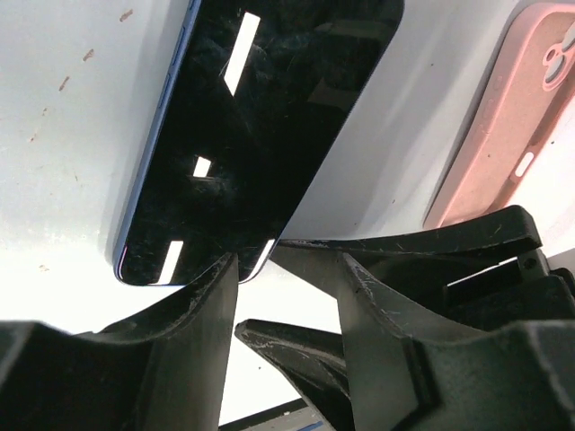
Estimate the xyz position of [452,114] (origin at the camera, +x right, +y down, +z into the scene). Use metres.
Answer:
(0.089, -0.055, 0.188)

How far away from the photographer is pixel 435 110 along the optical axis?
0.591 ft

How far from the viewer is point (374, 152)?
0.581ft

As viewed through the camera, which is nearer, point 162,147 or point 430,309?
point 162,147

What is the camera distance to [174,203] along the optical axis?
135 millimetres

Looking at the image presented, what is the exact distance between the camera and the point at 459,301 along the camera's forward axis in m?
0.165

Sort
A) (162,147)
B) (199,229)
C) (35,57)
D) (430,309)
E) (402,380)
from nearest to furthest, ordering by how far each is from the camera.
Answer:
(402,380)
(35,57)
(162,147)
(199,229)
(430,309)

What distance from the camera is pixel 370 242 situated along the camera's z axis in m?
0.169

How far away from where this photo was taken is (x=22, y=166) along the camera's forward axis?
0.108 m

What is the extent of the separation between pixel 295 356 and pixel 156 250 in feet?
0.234

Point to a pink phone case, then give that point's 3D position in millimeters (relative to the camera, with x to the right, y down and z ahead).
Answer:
(503, 127), at (134, -56, 215)

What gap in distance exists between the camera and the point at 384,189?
0.656ft

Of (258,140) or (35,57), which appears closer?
(35,57)

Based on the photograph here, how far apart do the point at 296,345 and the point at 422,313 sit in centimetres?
6.3

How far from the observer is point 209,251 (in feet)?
0.516

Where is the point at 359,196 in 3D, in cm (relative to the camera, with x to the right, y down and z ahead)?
(4.0, -1.1, 19.3)

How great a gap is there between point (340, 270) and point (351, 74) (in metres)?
0.074

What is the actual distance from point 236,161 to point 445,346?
0.106 meters
